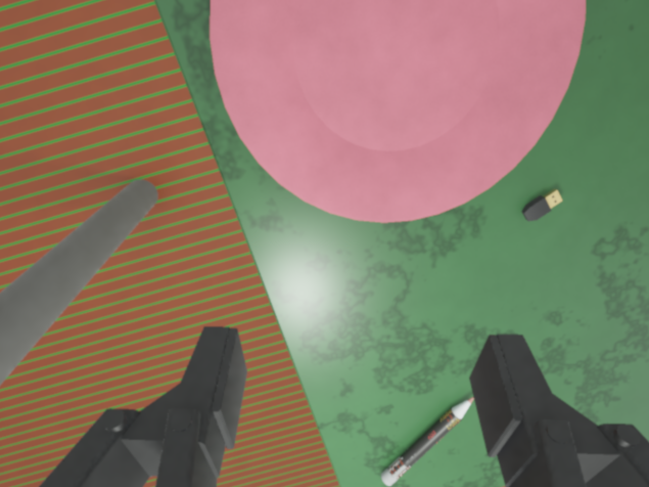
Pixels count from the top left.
When the plate at (392, 92) and the marker at (425, 442) are compared by camera distance, the farther is the marker.
Along the camera's viewing axis, the USB stick at (541, 206) is 363 mm out.
Looking through the camera, the point at (255, 309) is about 1457 mm away.
From the lens, the point at (605, 225) is about 386 mm away.
Between the point at (196, 316) and the point at (253, 69), the one closer to the camera is the point at (253, 69).
